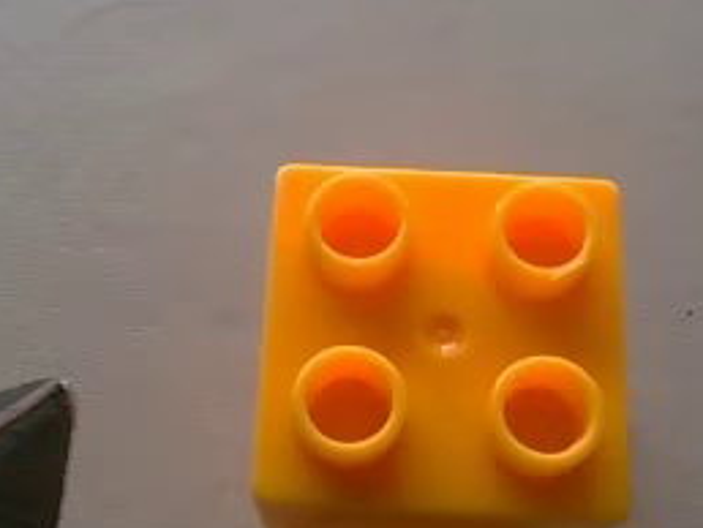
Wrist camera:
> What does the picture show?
A yellow-orange toy building block with hollow round studs sits on a plain grey surface, with a dark pointed object at the left edge.
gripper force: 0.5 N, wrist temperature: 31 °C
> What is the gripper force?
0.5 N
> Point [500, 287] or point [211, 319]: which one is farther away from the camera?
Point [211, 319]
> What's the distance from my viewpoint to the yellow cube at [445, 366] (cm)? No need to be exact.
10 cm
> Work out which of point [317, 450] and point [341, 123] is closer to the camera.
Point [317, 450]
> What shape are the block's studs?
Round, hollow cylinders
